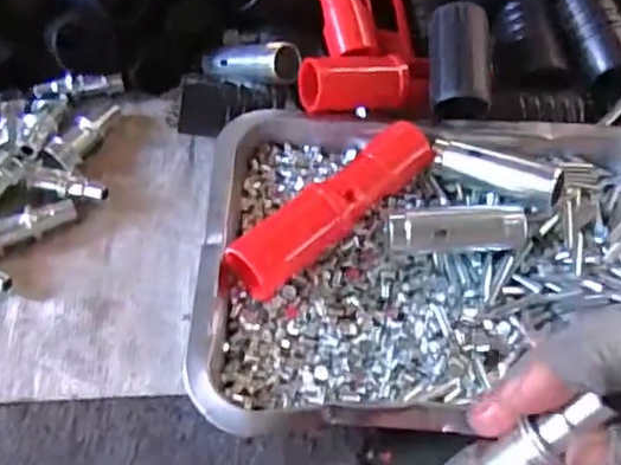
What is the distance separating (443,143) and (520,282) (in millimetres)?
84

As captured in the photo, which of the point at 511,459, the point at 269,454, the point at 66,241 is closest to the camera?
the point at 511,459

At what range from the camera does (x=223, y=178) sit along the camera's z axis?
0.372m

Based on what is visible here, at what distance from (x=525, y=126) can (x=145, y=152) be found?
0.744 feet

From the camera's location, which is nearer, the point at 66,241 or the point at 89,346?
the point at 89,346

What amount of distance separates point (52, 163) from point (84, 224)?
0.132ft

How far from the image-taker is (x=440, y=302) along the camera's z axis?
1.190 ft

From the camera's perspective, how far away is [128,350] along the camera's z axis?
360 mm

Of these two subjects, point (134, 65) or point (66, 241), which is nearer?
point (66, 241)

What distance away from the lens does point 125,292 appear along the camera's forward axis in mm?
377

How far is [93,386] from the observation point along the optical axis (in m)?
0.352

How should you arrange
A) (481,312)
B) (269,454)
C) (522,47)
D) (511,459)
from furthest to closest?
1. (522,47)
2. (481,312)
3. (269,454)
4. (511,459)

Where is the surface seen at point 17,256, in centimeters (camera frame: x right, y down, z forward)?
(-15.8, 1.3, 38.8)

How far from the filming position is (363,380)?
0.340m

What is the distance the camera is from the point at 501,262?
370 millimetres

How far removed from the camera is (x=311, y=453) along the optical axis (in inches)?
13.15

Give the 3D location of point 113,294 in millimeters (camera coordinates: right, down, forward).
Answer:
(-103, 32, 377)

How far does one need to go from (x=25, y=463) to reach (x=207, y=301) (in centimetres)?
10.9

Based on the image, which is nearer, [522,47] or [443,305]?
[443,305]

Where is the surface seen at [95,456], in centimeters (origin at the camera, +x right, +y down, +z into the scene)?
(-9.8, 10.2, 33.3)

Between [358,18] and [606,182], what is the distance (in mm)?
174

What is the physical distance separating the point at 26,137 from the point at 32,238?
6.1cm

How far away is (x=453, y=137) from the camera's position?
1.315 feet
